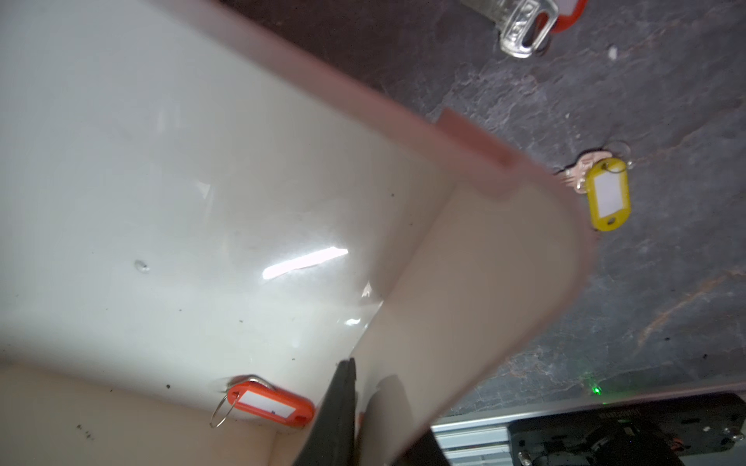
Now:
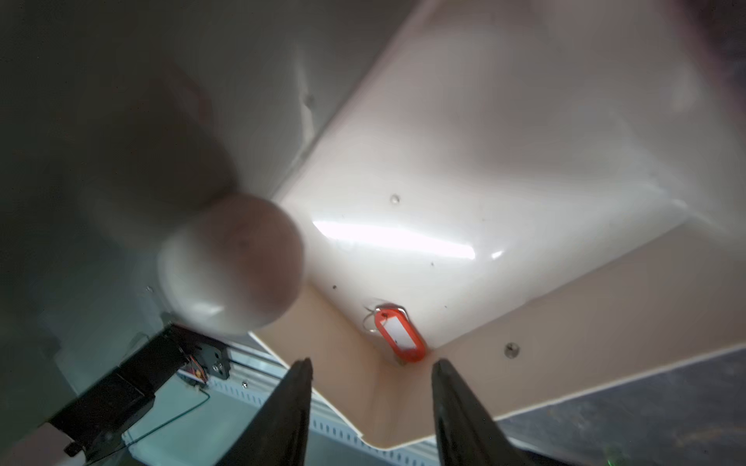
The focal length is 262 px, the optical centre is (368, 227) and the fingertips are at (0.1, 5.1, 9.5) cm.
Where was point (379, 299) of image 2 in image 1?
[224, 377]
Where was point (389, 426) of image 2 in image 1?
out of view
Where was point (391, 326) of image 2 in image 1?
[254, 400]
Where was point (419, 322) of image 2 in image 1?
[282, 382]
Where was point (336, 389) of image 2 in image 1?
out of view
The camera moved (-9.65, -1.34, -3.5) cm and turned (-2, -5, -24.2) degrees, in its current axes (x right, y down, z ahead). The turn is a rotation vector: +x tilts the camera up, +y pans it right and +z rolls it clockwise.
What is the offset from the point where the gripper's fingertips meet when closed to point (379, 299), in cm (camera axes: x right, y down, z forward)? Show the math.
Match in image 1: (224, 377)
Lens distortion: small
With the camera's turn undone = (224, 377) rotated by (2, 5, 24.2) degrees = (211, 296)
Parallax in x = 211 - 379 = -168 px
Pixels from centre = 211 - 368 = -157 px
Depth = (focal length · move right - pixels from centre · move ahead) / parallax = (262 · (-9.65) - (-157) · (-3.5)) / (-168) = (-2528.3 - 549.5) / (-168) = -3077.8 / (-168) = 18.3 cm
Right of the camera ≈ 0.8 cm
Down from the camera ≈ 4.7 cm
From the fingertips = (right, down, depth) - fingertips = (0.8, 4.7, 18.3) - (0.1, 5.1, 9.5) = (0.7, -0.4, 8.8) cm
Between the fingers? no
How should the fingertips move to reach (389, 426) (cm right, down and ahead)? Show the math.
Match in image 1: out of view, so can't triangulate
Depth by eye ≈ 17.3 cm
Right of the camera ≈ 1.4 cm
Down from the camera ≈ 12.2 cm
From the fingertips = (right, down, depth) - fingertips = (1.4, 12.2, 17.3) - (0.1, 5.1, 9.5) = (1.3, 7.1, 7.8) cm
Between the fingers? no
